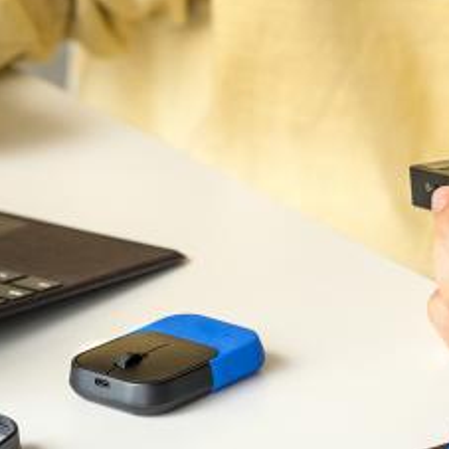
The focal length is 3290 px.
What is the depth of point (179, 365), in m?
1.54
